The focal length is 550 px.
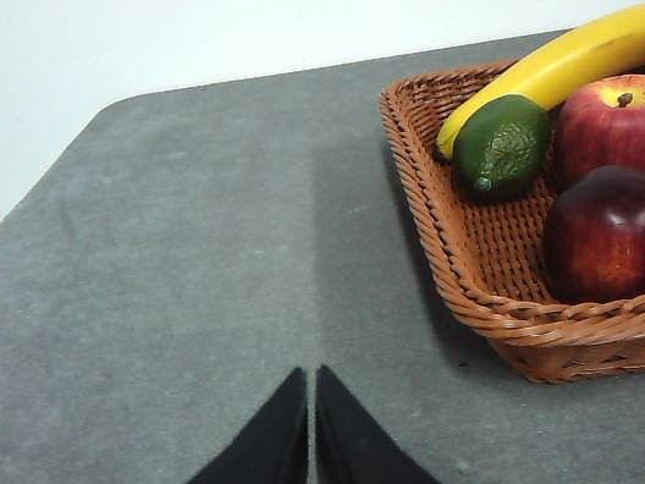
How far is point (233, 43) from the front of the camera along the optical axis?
68.6 cm

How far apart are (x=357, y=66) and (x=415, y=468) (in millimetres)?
660

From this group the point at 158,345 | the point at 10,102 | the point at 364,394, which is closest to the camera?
the point at 364,394

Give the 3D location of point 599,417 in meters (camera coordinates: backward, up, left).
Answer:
(-0.238, -0.074, -0.117)

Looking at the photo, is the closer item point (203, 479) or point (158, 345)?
point (203, 479)

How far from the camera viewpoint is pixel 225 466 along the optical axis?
0.268 ft

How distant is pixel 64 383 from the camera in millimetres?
296

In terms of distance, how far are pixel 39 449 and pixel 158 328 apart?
8.8 cm

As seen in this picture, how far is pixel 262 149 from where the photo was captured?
0.518 metres

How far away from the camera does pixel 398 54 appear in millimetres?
706

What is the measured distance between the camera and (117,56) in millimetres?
688

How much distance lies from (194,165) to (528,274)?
0.319 meters

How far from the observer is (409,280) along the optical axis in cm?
33.0

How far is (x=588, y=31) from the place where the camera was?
0.389 metres

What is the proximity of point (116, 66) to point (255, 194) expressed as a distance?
369 millimetres

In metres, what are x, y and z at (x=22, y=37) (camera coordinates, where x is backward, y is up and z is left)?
(-0.672, 0.248, 0.363)

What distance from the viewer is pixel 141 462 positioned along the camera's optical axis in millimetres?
248

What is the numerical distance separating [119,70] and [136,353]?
0.500 m

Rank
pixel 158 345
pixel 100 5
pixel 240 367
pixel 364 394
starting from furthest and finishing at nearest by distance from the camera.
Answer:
1. pixel 100 5
2. pixel 158 345
3. pixel 240 367
4. pixel 364 394

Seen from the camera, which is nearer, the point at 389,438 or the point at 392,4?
the point at 389,438

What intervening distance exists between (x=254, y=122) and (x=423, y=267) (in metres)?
0.310

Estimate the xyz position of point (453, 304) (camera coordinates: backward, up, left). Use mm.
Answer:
(-220, -25, -52)
